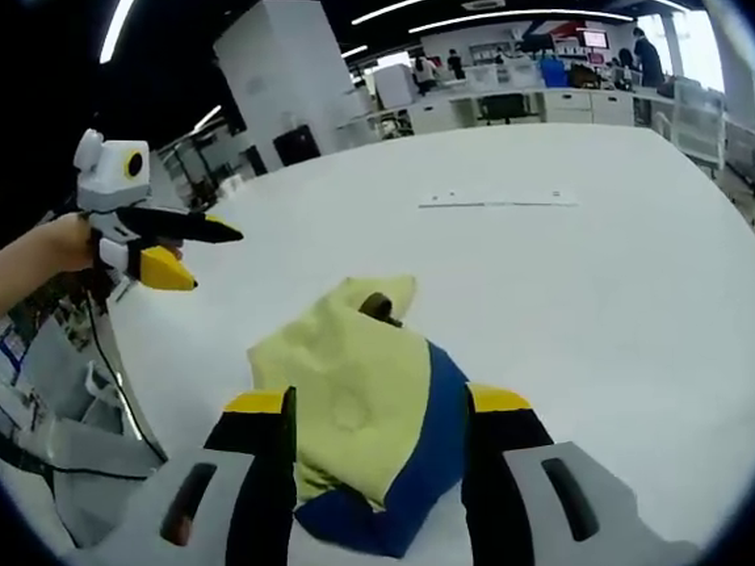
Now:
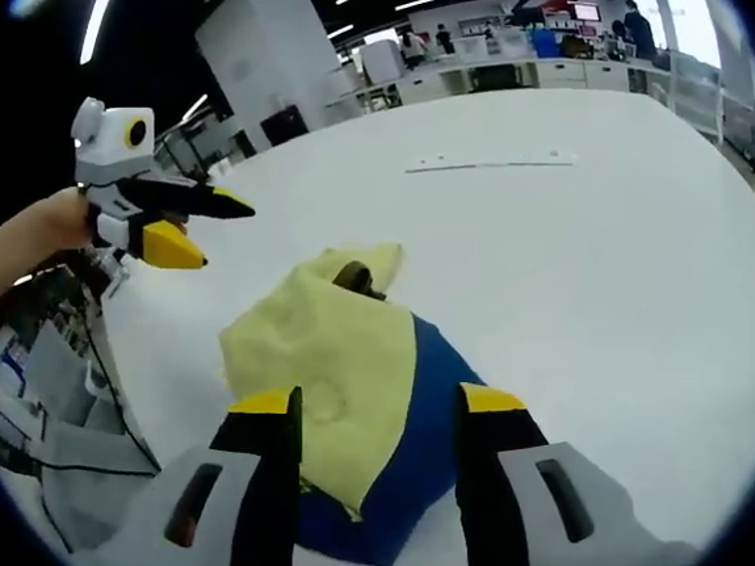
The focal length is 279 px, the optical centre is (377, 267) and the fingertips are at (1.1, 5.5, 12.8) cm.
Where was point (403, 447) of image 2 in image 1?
[419, 450]
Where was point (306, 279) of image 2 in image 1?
[335, 307]
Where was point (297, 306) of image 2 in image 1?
[326, 331]
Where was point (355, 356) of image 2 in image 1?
[377, 374]
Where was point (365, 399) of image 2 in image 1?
[386, 410]
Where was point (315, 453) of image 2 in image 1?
[344, 455]
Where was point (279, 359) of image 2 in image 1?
[310, 376]
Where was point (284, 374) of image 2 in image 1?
[315, 389]
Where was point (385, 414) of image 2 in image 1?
[403, 422]
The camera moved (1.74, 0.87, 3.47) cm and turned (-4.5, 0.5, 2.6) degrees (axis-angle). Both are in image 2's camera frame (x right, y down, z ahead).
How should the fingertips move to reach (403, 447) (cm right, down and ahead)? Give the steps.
Match in image 1: (419, 450)
Lens distortion: too large to triangulate
Estimated depth ≈ 13.1 cm
Right of the camera ≈ 1.4 cm
Down from the camera ≈ 10.0 cm
From the fingertips = (right, down, depth) - fingertips = (1.4, 10.0, 13.1) - (1.1, 5.5, 12.8) = (0.3, 4.5, 0.3) cm
Between the fingers? no
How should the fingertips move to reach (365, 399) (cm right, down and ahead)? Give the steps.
Match in image 1: (386, 410)
Lens distortion: too large to triangulate
Estimated depth ≈ 15.7 cm
Right of the camera ≈ -0.7 cm
Down from the camera ≈ 8.2 cm
From the fingertips = (right, down, depth) - fingertips = (-0.7, 8.2, 15.7) - (1.1, 5.5, 12.8) = (-1.8, 2.7, 2.9) cm
Between the fingers? no
